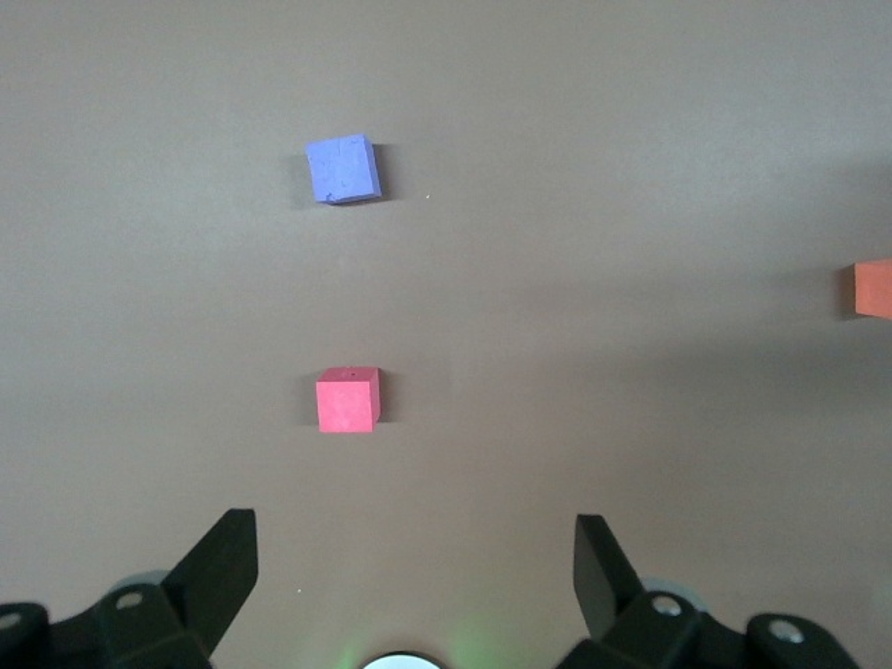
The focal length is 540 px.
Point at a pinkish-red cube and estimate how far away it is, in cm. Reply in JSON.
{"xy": [349, 396], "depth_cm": 59.2}
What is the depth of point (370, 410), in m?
0.595
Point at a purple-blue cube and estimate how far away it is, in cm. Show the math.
Position in the image: (342, 160)
Opposite edges: (310, 175), (375, 164)
Size in pixels = √((375 − 310)² + (175 − 164)²) = 66 px
True size ≈ 6.6 cm
Distance = focal length × true size / size in pixels = 540 × 6.6 / 66 = 54.0 cm
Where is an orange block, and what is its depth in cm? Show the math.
Position in the image: (871, 275)
Opposite edges: (873, 261), (873, 315)
Size in pixels = 315 − 261 = 54 px
True size ≈ 6.1 cm
Distance = focal length × true size / size in pixels = 540 × 6.1 / 54 = 61.0 cm
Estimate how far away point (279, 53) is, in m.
0.576
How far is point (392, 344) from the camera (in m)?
0.639
